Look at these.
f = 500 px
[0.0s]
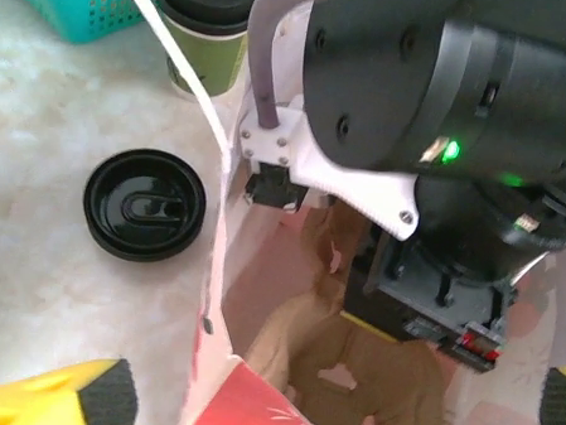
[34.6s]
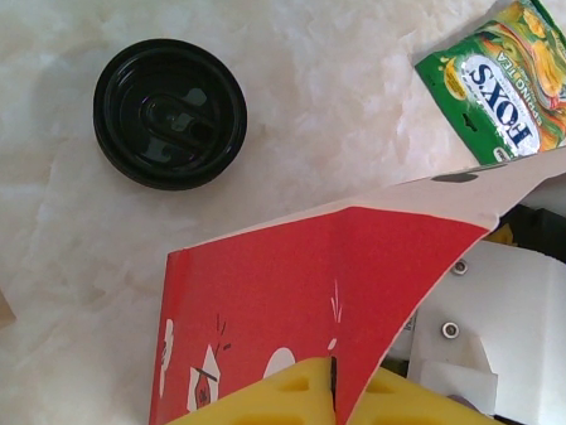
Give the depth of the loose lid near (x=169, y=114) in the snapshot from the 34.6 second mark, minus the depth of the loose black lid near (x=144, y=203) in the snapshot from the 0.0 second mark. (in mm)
-83 millimetres
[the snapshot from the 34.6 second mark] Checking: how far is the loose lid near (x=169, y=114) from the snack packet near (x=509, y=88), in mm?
277 millimetres
